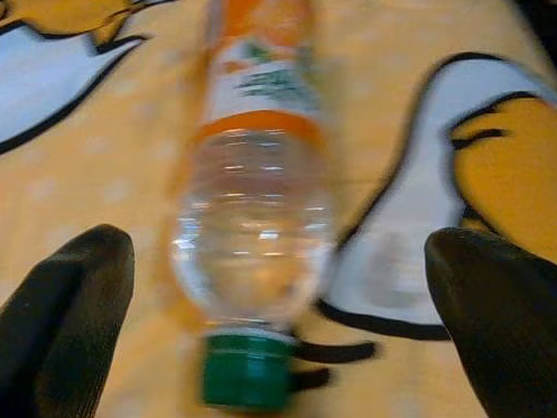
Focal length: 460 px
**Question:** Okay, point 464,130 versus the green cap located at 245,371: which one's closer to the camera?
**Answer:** the green cap located at 245,371

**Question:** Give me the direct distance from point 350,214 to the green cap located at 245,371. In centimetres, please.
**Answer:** 7.5 cm

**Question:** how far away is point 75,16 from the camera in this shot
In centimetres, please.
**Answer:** 26.7 cm

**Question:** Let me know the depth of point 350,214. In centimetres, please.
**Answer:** 18.2 cm

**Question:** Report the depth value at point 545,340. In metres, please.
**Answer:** 0.069 m

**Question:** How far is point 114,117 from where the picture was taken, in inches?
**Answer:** 8.4 in

